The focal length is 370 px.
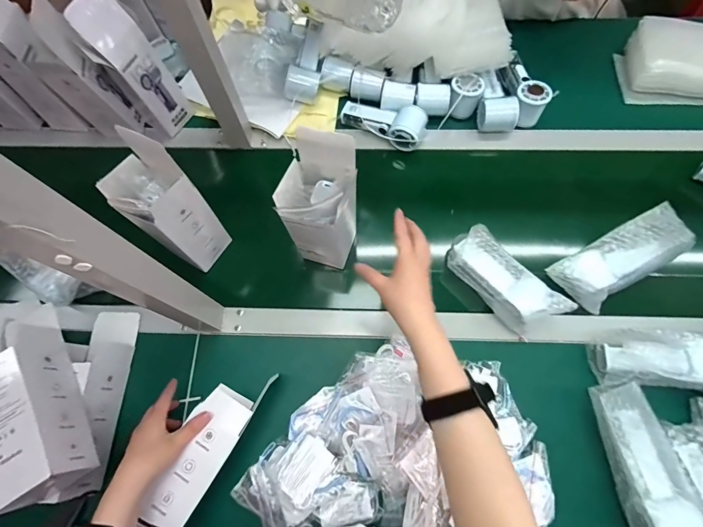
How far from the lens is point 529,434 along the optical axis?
50.8cm

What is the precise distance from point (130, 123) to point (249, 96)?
21.9 centimetres

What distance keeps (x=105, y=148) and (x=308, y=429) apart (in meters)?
0.641

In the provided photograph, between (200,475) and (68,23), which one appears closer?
(200,475)

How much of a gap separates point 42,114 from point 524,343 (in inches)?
36.45

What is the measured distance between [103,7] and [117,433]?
1.932 feet

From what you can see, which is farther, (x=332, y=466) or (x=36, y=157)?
(x=36, y=157)

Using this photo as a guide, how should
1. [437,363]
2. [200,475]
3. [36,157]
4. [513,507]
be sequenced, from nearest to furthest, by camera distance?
[513,507]
[437,363]
[200,475]
[36,157]

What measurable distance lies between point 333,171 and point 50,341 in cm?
42.9

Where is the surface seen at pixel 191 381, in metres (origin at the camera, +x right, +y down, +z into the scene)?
(-0.235, 0.174, 0.549)

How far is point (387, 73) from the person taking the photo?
2.245 feet

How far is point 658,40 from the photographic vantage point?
690mm

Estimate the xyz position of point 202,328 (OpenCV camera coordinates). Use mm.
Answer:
(-237, 104, 591)

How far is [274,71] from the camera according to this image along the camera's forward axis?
2.222 ft

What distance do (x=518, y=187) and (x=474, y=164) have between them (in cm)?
10.1

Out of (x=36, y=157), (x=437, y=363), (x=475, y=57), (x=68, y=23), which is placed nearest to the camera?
(x=437, y=363)

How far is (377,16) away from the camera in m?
0.400

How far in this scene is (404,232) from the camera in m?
0.440

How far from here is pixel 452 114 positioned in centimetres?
66.0

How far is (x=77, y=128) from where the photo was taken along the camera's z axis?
0.712 metres

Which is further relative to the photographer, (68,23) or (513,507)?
(68,23)

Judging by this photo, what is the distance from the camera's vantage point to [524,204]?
2.504 ft

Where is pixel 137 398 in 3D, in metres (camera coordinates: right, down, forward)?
(-0.310, 0.195, 0.539)
